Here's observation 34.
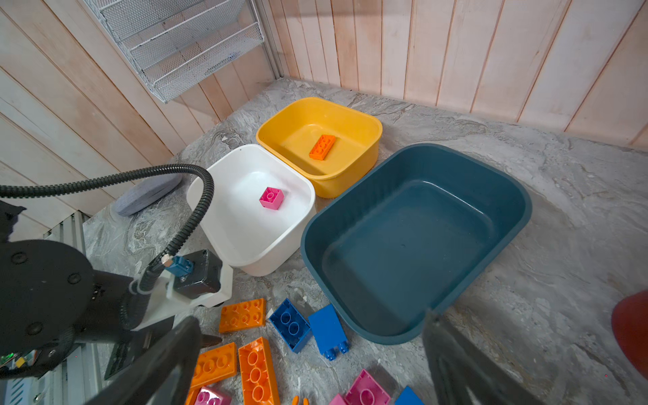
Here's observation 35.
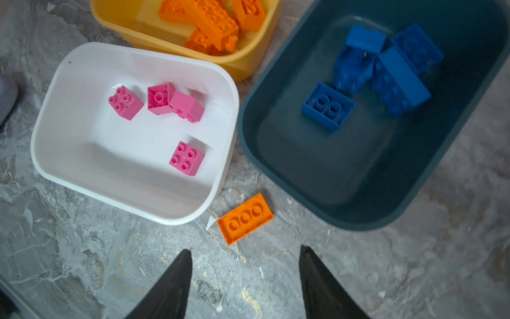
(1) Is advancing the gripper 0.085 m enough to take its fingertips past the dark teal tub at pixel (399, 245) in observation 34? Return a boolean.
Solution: False
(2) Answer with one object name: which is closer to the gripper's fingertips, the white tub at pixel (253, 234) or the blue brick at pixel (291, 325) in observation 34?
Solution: blue brick
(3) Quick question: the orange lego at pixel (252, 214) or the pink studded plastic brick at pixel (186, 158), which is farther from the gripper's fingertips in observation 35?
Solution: pink studded plastic brick
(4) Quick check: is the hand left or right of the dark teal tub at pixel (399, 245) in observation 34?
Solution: left
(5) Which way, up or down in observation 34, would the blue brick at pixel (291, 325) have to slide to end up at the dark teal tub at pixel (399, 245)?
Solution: up
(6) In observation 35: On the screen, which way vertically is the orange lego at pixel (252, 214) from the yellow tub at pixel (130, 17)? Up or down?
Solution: down
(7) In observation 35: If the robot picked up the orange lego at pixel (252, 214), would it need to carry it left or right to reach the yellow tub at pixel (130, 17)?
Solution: left
